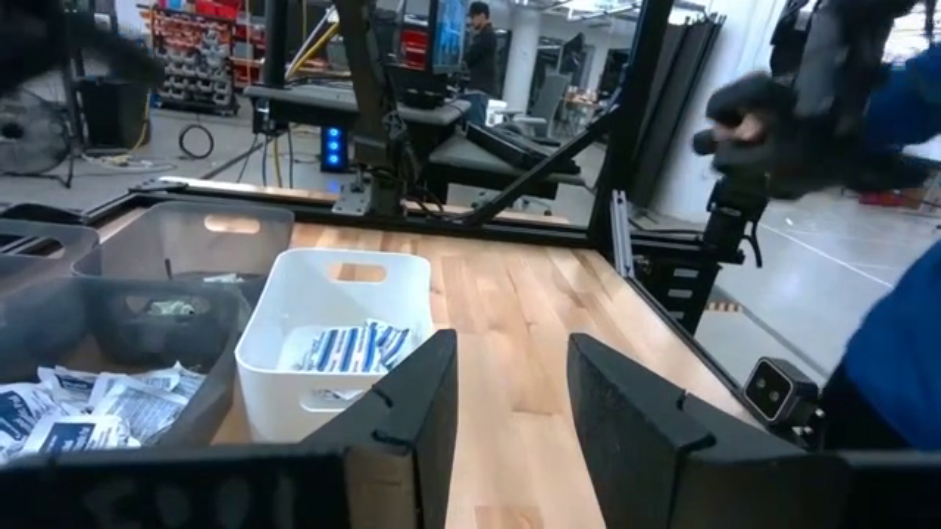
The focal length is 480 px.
(1) how far ahead along the gripper direction is the blue-striped packet @ [393, 337]
Round it.
Solution: 11 inches
(2) Could you tell me how far to the left or right the blue-striped packet @ [393, 337] is from the fingers? Round it.
Solution: 3 inches left
